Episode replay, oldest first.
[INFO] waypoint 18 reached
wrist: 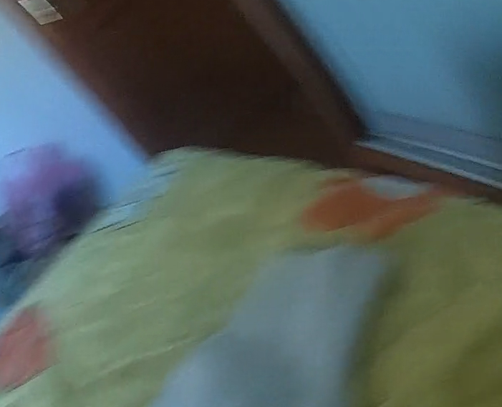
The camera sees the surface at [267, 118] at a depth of 212.3 cm.
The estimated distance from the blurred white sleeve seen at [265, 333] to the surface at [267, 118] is 191.4 cm.
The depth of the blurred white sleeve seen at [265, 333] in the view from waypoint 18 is 25.3 cm.
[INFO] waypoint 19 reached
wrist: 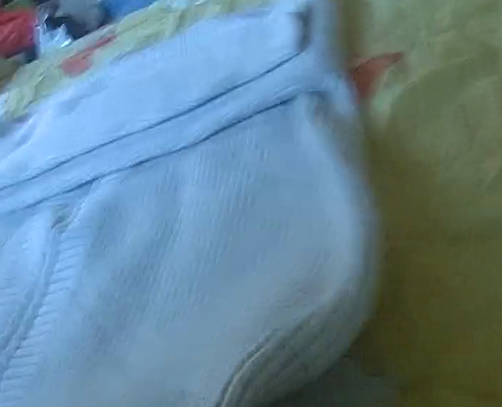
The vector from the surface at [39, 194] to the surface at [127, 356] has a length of 23.1 cm.
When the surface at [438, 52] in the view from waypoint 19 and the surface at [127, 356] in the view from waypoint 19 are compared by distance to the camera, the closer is the surface at [127, 356] in the view from waypoint 19.
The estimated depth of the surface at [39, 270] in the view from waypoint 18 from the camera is 170.4 cm.
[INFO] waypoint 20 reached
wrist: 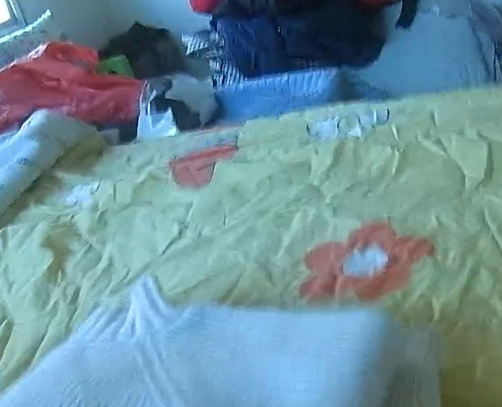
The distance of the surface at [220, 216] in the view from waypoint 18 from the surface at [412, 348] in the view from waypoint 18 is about 20.8 cm.
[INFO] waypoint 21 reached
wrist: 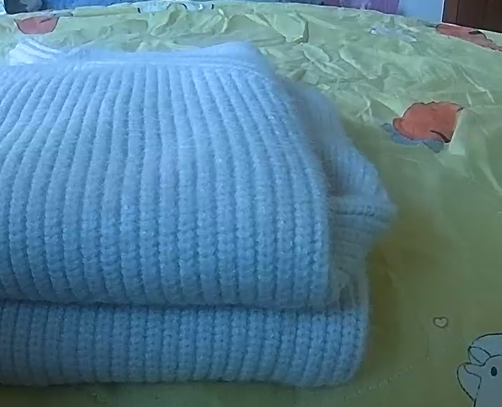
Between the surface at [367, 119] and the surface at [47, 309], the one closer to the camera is the surface at [47, 309].
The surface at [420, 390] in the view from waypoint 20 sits 21.1 cm from the camera.
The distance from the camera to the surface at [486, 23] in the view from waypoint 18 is 66.0 cm.
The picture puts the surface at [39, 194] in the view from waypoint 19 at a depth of 43.4 cm.
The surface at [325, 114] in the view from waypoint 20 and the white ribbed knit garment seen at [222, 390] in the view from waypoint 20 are 53.7 cm apart.
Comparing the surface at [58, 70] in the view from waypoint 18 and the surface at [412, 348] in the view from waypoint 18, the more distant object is the surface at [58, 70] in the view from waypoint 18.
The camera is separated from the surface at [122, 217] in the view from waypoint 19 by 35.2 cm.
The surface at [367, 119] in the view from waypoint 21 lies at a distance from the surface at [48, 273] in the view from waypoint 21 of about 27.2 cm.
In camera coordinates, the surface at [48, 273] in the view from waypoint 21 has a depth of 12.8 cm.
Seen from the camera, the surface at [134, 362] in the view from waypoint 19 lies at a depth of 24.9 cm.
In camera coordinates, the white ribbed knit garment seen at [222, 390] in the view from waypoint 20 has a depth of 21.8 cm.
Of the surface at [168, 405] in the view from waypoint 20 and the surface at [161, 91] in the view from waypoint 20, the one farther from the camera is the surface at [161, 91] in the view from waypoint 20.
